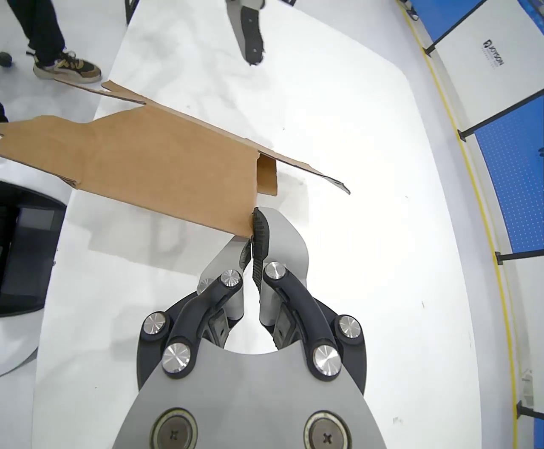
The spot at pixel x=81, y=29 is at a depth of 943 millimetres.
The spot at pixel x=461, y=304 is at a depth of 325 millimetres.
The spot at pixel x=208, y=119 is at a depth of 246 millimetres.
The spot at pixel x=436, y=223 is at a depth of 354 millimetres.
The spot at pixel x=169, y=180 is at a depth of 120 millimetres.
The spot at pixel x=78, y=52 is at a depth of 910 millimetres.
